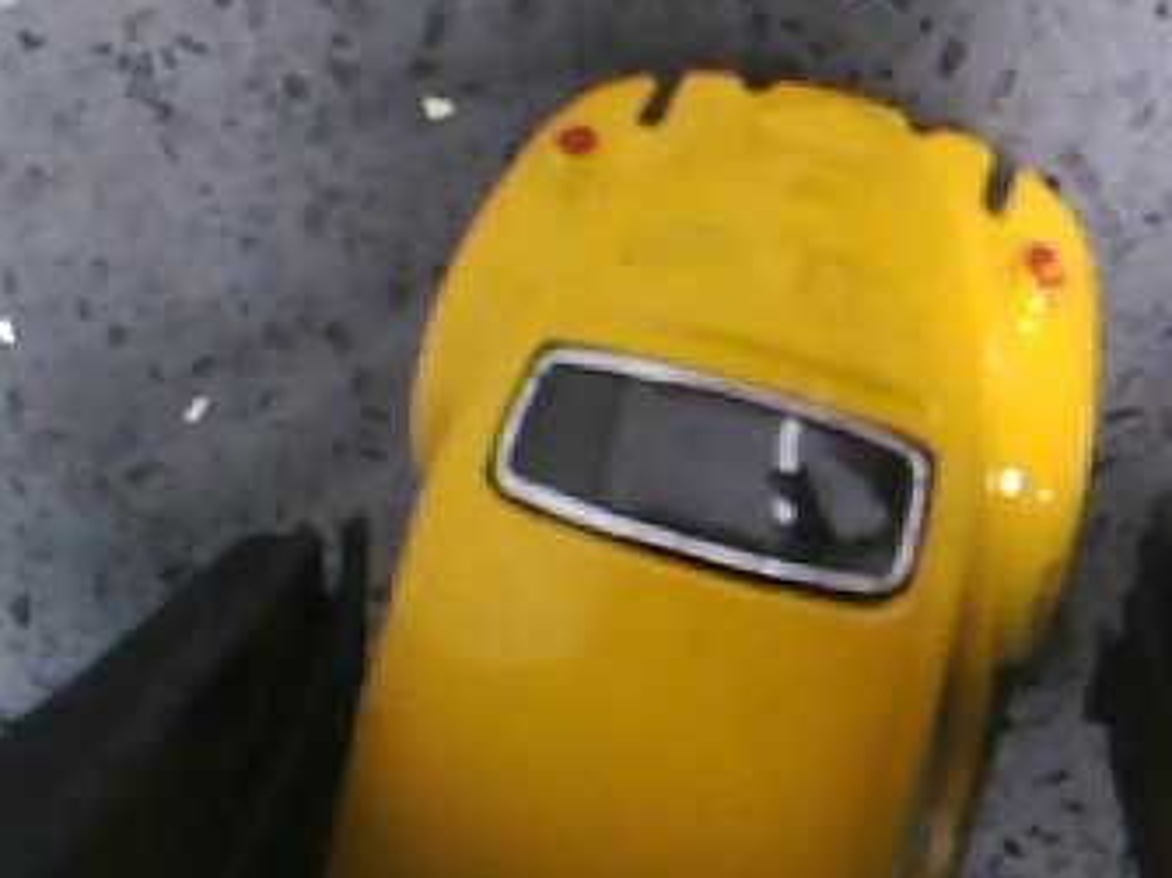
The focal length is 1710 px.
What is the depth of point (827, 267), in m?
0.106
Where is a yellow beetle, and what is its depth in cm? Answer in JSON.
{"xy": [760, 390], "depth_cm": 10.2}
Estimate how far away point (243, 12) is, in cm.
13.7
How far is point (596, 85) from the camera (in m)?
0.132
